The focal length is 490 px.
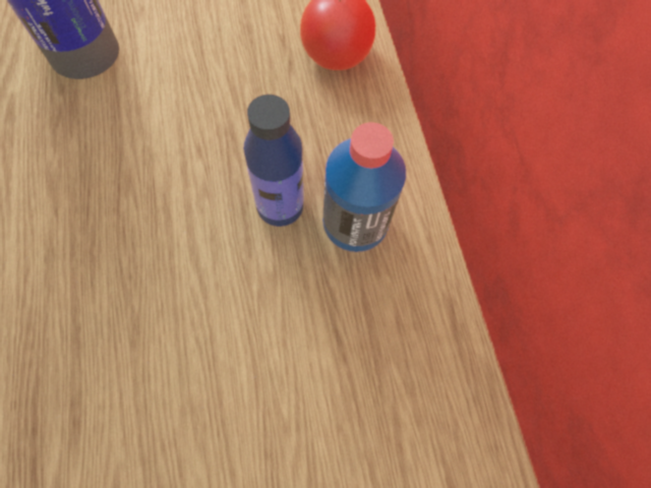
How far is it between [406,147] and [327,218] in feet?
0.437

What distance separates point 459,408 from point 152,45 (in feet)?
1.612

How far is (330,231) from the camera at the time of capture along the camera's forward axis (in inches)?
17.48

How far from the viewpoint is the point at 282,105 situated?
0.343m

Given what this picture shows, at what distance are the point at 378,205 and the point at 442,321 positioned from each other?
0.133 m

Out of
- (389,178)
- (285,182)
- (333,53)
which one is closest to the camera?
(389,178)

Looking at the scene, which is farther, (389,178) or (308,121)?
(308,121)

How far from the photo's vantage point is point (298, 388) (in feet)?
1.340

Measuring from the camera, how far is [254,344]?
1.383ft

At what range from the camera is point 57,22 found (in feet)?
1.498

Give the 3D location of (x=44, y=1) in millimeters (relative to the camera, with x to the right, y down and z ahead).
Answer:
(-251, -216, 434)

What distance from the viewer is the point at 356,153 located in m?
0.342

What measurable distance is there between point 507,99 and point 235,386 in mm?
577

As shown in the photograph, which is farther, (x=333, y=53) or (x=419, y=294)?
(x=333, y=53)

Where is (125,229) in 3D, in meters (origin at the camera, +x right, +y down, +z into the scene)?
(-0.188, -0.014, 0.459)

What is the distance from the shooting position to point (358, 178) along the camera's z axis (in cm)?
35.9

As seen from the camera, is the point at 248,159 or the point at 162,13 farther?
the point at 162,13

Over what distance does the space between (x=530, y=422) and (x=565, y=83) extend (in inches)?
21.98

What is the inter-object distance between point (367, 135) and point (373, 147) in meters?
0.011

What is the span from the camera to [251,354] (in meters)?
0.418

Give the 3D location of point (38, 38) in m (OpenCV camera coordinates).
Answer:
(-0.280, -0.201, 0.475)

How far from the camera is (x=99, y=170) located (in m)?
0.482

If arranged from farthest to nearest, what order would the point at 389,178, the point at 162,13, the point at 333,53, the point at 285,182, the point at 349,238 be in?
the point at 162,13, the point at 333,53, the point at 349,238, the point at 285,182, the point at 389,178
